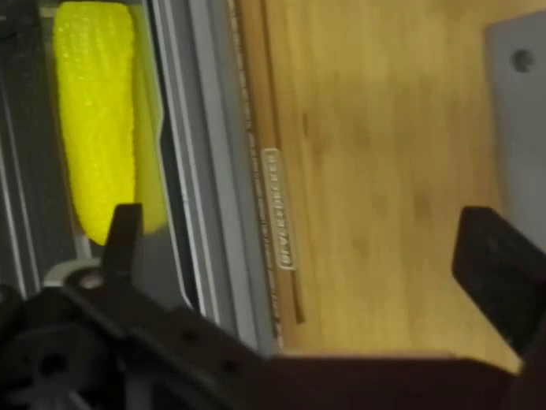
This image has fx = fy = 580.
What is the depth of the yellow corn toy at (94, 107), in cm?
37.3
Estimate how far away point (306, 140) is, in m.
0.35
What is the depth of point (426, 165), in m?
0.30
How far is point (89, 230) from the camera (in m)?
0.39
